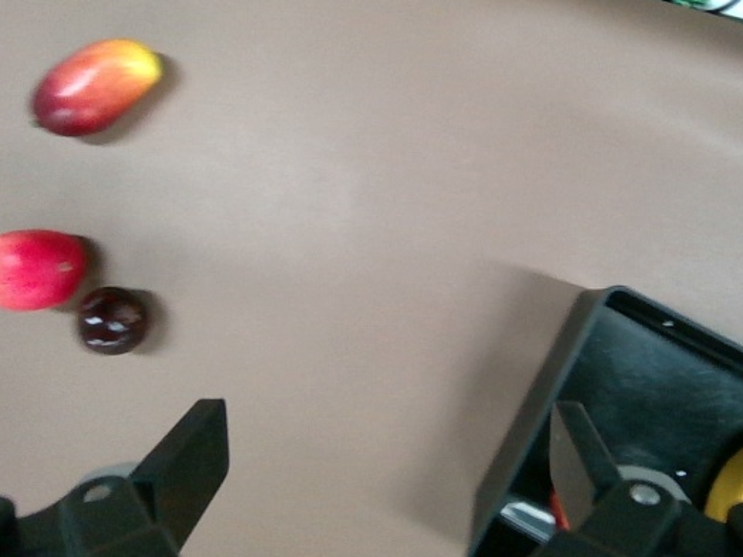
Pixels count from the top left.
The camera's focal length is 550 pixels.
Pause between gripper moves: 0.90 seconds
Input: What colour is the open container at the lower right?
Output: Black
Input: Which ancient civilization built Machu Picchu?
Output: The Inca
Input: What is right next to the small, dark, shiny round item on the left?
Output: A pinkish-red round fruit
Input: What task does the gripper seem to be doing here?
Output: Picking up and sorting fruit
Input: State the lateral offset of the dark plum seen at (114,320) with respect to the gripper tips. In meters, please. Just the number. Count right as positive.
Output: -0.259
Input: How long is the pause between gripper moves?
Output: 0.90 seconds
